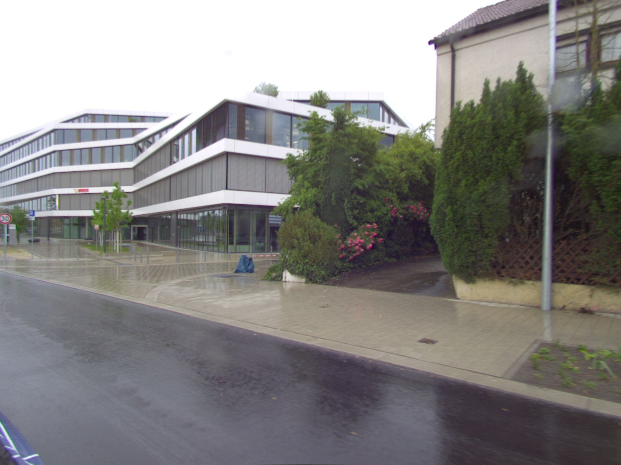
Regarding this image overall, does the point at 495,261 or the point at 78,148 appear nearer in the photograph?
the point at 495,261

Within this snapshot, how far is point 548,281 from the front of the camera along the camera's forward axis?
7202 millimetres

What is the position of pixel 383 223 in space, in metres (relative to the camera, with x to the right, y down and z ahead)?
(2.59, -0.32, 13.72)

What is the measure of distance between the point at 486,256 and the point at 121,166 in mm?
73762

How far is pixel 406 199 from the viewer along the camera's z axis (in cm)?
1617

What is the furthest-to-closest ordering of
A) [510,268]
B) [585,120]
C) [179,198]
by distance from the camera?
[179,198] > [510,268] > [585,120]

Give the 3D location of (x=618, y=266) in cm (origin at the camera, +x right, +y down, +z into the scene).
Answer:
(511, 55, 649)

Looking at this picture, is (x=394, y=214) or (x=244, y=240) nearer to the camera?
(x=394, y=214)

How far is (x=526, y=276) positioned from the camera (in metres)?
7.48

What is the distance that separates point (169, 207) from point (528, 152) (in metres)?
44.7

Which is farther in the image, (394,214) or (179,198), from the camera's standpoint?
(179,198)

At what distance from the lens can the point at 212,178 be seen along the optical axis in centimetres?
3535

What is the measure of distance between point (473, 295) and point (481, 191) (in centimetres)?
220

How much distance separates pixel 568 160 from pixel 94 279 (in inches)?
565

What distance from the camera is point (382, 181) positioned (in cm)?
1435

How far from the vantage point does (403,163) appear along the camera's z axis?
15.8 metres

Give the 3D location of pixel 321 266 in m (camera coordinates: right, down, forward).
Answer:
(0.30, 0.95, 11.12)

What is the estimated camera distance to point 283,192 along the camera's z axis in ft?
117

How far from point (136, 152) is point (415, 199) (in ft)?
209

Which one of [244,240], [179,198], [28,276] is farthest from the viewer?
[244,240]

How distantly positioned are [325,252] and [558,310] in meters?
5.82

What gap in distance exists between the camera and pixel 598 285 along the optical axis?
22.8 feet

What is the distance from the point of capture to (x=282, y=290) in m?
11.7
